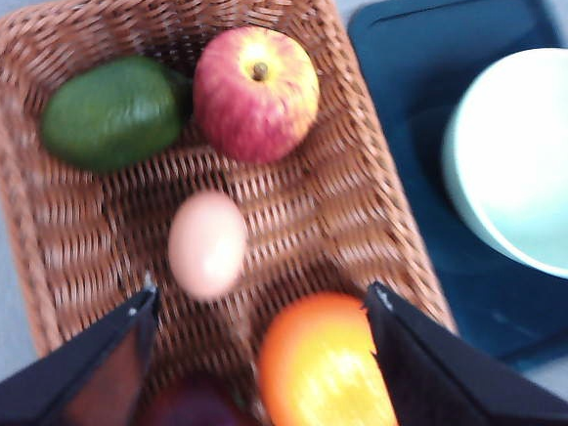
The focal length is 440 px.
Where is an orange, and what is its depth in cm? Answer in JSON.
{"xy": [326, 365], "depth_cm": 21.7}
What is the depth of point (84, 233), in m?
0.25
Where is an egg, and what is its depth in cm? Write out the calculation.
Location: (207, 244)
Opposite edges: (208, 191), (208, 301)
Span in pixels = 301 − 191 = 110 px
Physical span ≈ 6.2 cm
Distance = focal length × physical span / span in pixels = 440 × 6.2 / 110 = 24.8 cm
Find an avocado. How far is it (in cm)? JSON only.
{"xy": [115, 112], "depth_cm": 22.9}
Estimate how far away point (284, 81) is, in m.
0.23
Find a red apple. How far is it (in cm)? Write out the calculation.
Location: (255, 92)
Opposite edges: (257, 26), (257, 163)
Span in pixels = 163 − 26 = 137 px
Physical span ≈ 7.4 cm
Distance = focal length × physical span / span in pixels = 440 × 7.4 / 137 = 23.8 cm
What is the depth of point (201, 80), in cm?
22.8
